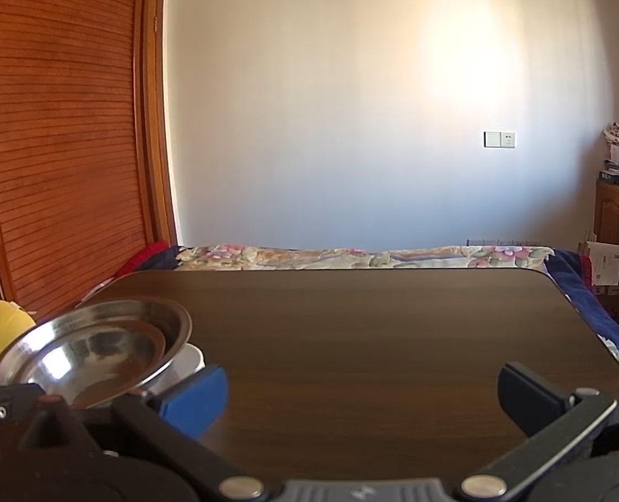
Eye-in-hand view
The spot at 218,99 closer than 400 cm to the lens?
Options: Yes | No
Yes
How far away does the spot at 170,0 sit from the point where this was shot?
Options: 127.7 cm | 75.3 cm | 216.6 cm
216.6 cm
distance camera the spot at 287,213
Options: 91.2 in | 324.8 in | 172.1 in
91.2 in
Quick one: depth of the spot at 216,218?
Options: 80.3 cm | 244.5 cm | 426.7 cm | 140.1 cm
244.5 cm
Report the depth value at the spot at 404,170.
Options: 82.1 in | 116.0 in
82.1 in
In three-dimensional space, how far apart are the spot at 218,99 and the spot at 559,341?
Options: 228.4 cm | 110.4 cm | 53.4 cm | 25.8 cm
228.4 cm
